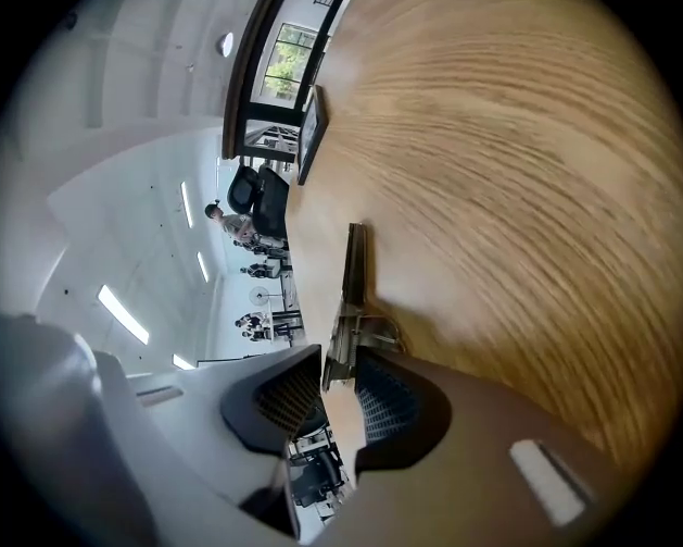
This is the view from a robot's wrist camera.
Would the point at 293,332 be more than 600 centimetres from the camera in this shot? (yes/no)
no
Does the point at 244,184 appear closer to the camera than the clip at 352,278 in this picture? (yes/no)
no
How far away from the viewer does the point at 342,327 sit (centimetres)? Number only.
11.8
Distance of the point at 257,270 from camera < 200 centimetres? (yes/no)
no
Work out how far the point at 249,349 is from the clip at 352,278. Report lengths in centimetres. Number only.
592.2
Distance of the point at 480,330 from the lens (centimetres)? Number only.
5.6
